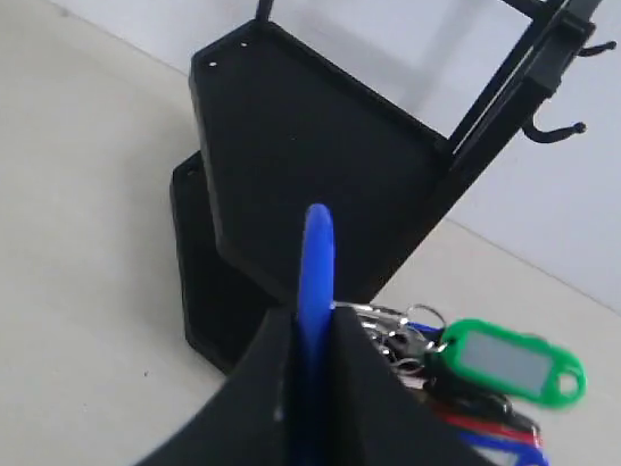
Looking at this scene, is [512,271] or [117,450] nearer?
[117,450]

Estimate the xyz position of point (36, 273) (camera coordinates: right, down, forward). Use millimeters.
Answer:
(-247, 36, 515)

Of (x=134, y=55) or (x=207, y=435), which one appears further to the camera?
(x=134, y=55)

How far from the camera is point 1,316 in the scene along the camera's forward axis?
485 mm

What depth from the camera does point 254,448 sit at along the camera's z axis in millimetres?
70

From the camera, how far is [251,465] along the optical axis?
6.5 centimetres

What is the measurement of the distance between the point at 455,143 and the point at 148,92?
1.291 feet

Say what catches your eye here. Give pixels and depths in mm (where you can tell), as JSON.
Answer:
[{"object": "rounder J-curled hook", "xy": [553, 130]}, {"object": "rack", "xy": [305, 142], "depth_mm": 461}, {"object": "blue sleeve", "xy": [317, 249]}]

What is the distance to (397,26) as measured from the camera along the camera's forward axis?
0.569 meters

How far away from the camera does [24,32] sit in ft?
2.244

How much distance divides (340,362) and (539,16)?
0.375 metres

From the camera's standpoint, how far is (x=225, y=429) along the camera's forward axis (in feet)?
0.244

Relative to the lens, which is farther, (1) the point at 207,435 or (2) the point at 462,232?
(2) the point at 462,232

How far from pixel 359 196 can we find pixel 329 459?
35.4 centimetres

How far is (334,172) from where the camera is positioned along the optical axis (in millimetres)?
450

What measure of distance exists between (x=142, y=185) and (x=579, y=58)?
452 millimetres

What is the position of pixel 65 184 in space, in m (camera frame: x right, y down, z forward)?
(-0.251, -0.050, 0.576)

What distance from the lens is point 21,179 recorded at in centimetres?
56.5
